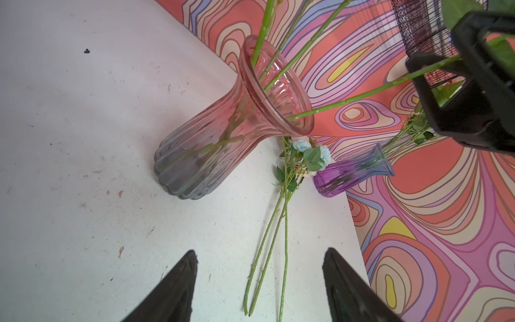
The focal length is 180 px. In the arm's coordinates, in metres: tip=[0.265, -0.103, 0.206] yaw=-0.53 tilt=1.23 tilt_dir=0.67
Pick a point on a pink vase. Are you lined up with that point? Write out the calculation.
Pink vase: pixel (197, 156)
Spot straight below the gripper: (134, 280)
Error right in the picture: about 0.000 m
Error up in the picture: about 0.113 m
Picture right, in the arm's axes = (cos(yaw), sin(yaw)) = (cos(-0.53), sin(-0.53)) = (0.863, -0.506)
Picture up, in the arm's axes = (-sin(yaw), cos(yaw)) = (0.506, 0.863)
Move = error right * picture right + error up * picture up = 0.000 * (0.863, -0.506) + 0.113 * (0.506, 0.863) = (0.057, 0.098) m
New position = tip + move = (0.265, -0.103) + (0.057, 0.098) = (0.322, -0.005) m
Distance to move = sqrt(0.057^2 + 0.098^2) = 0.113 m
Lined up (within 0.02 m)? 0.113 >= 0.02, so no
